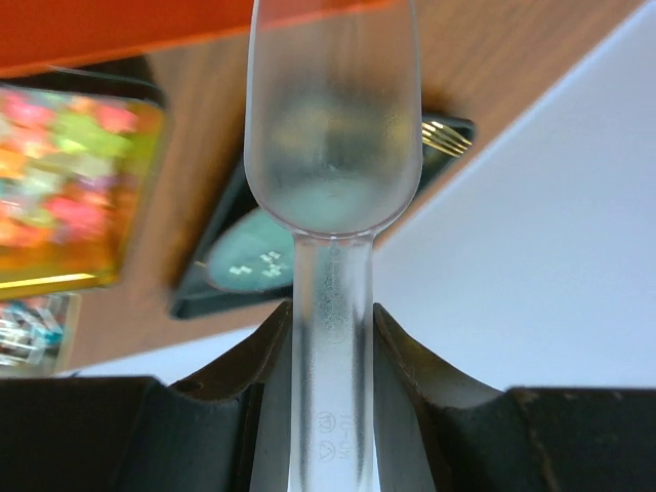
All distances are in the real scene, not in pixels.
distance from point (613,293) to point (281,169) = 16.9 inches
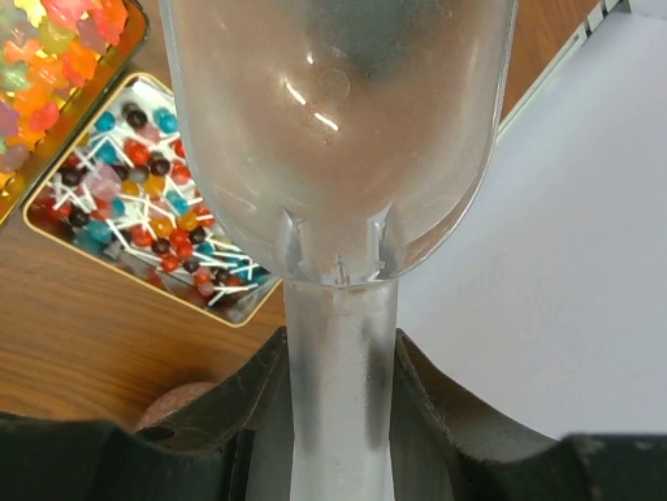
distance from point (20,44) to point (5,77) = 0.8 inches
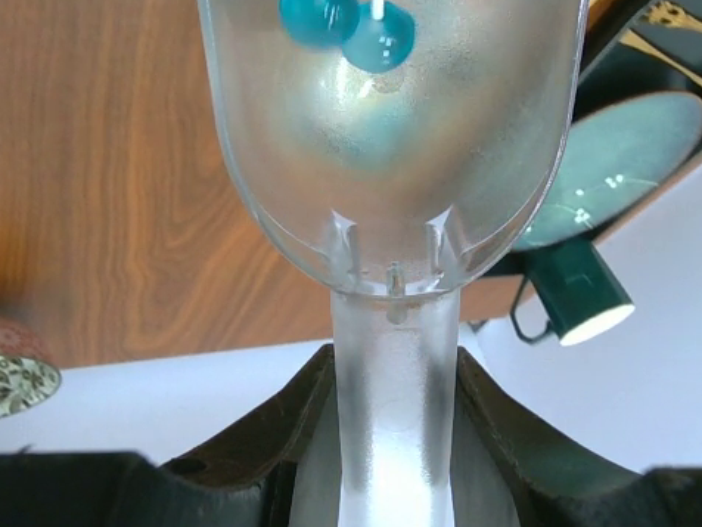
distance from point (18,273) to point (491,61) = 15.6 inches
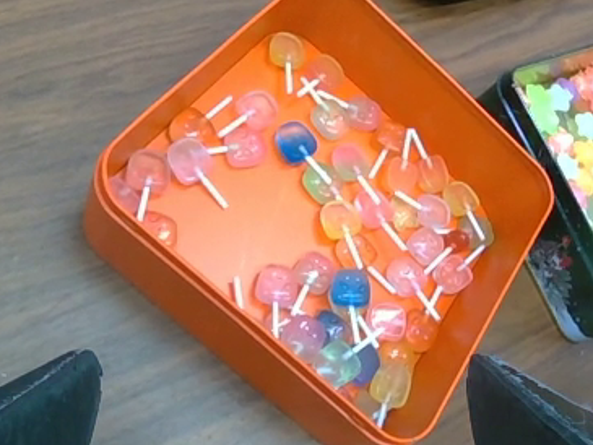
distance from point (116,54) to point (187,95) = 2.2 inches
